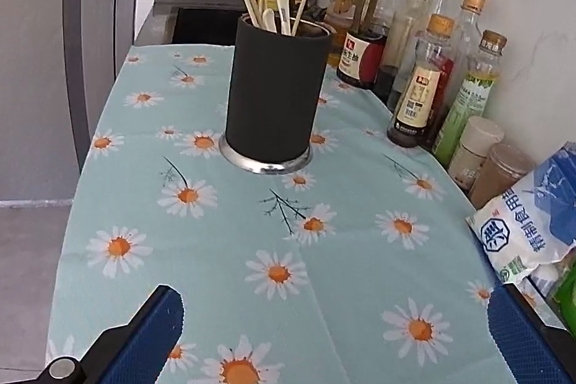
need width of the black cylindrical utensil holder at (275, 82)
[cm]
around 10.0 cm
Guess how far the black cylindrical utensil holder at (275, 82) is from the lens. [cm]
around 38.4 cm
